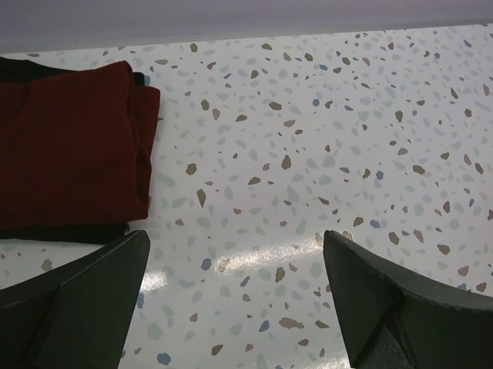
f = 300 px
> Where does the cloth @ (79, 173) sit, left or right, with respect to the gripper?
Left.
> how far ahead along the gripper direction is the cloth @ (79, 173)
16.0 centimetres.
